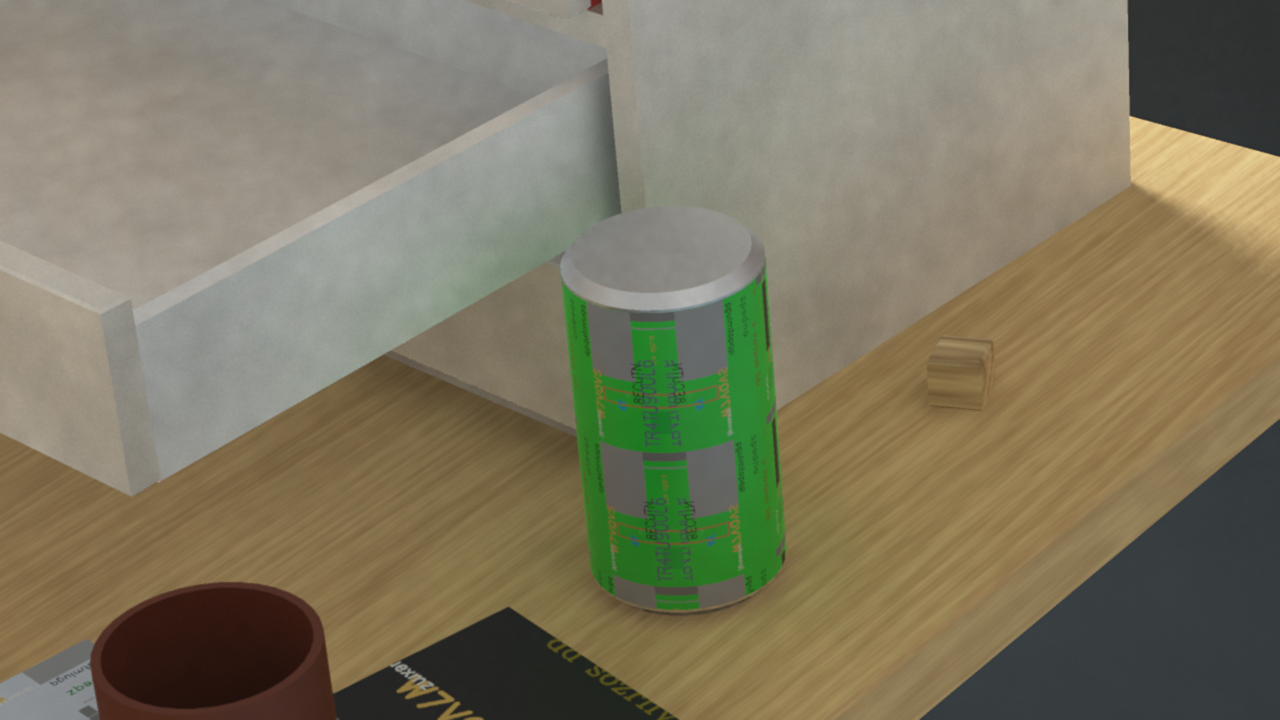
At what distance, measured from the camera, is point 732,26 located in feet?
4.343

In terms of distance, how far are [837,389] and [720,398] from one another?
16.6cm

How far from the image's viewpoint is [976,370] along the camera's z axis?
4.545 feet

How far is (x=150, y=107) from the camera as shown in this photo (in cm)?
144.0

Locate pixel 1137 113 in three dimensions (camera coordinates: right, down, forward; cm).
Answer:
(25.5, -12.7, 202.3)

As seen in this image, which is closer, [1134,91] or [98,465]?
[98,465]

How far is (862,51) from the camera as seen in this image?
138.1cm

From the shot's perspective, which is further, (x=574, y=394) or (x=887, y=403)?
(x=887, y=403)

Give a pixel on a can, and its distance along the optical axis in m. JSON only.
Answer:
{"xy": [675, 408], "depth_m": 1.253}

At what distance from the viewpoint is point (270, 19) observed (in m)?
1.498

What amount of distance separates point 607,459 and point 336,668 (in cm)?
11.3

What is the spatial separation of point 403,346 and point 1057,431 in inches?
9.43

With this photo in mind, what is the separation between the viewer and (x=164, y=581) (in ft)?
4.397

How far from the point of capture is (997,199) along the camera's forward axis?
146.8cm

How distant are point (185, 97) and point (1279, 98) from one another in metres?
0.708

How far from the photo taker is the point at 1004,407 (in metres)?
1.395

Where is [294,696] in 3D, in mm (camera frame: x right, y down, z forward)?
(-98, 95, 1114)

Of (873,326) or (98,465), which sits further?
(873,326)
